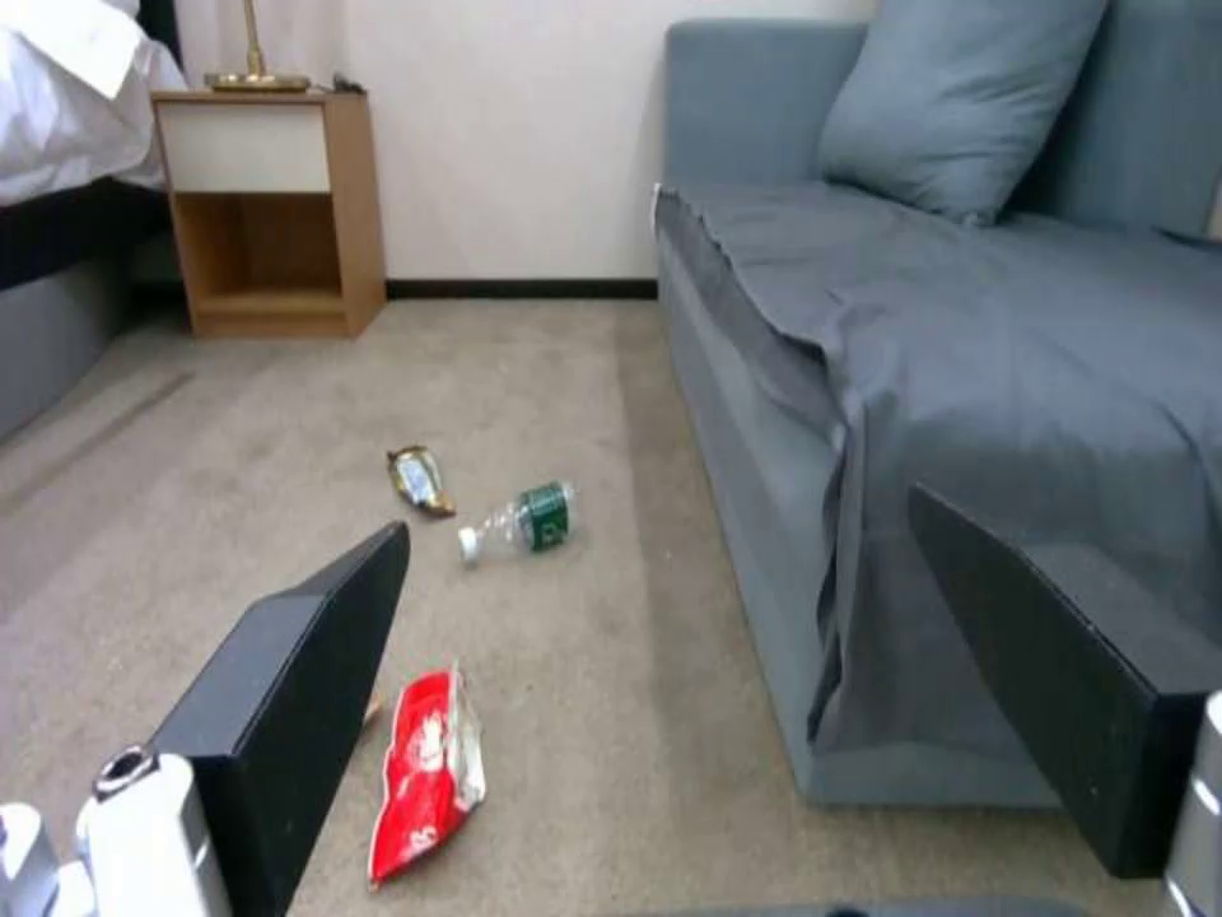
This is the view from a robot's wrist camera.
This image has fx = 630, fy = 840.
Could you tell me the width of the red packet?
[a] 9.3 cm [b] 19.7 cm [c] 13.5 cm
a

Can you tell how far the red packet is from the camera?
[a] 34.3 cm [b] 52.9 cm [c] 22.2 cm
b

